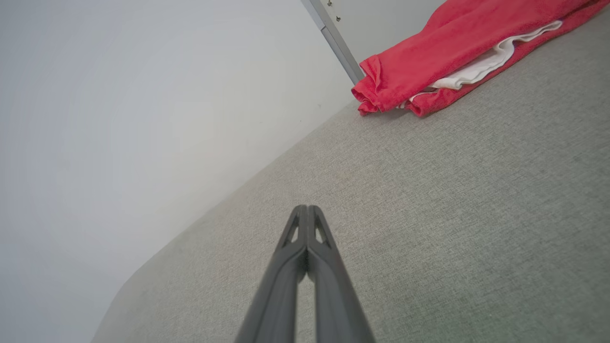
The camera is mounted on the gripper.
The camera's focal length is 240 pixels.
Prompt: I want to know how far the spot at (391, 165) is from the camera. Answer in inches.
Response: 8.9 inches

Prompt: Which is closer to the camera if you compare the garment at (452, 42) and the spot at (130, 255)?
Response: The garment at (452, 42)

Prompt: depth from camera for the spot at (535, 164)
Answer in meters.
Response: 0.148 meters

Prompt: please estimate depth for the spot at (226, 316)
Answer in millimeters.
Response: 239 millimeters

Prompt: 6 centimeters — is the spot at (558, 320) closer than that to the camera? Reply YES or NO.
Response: NO

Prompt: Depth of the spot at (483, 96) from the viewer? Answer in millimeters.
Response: 211 millimeters

